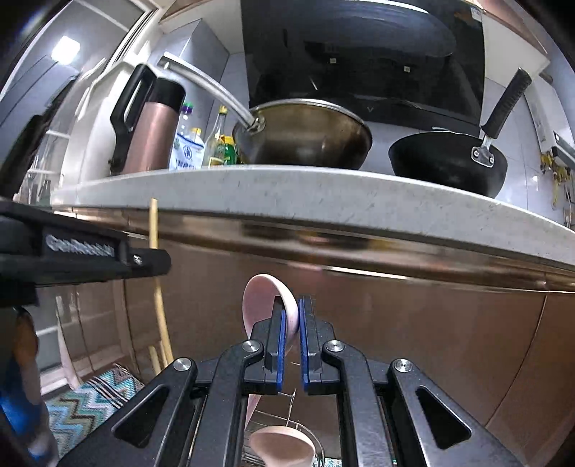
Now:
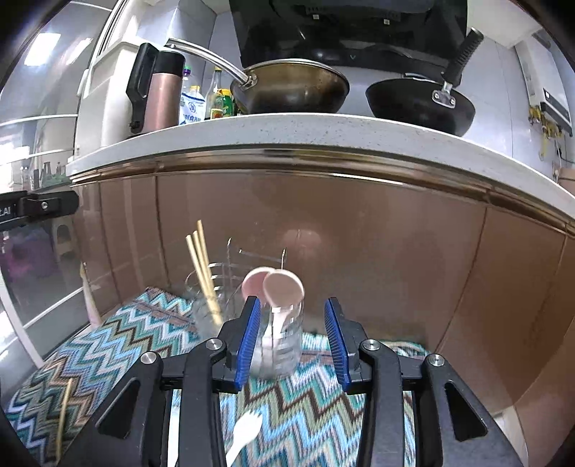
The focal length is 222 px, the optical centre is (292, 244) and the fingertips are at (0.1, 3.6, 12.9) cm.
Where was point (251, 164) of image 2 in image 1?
[249, 245]
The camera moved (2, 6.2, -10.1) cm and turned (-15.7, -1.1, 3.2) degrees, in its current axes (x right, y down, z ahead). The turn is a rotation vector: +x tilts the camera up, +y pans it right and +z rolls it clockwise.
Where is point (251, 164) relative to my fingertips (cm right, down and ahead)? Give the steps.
Match in image 1: (249, 245)
Lens distortion: too large to triangulate
Depth ≈ 29.4 cm
Right of the camera ≈ -5.7 cm
Down from the camera ≈ -11.3 cm
From the fingertips = (right, down, depth) − fingertips = (-5.7, -11.3, 29.4) − (0.1, 3.6, 12.9) = (-5.8, -14.9, 16.5) cm
Between the fingers? no
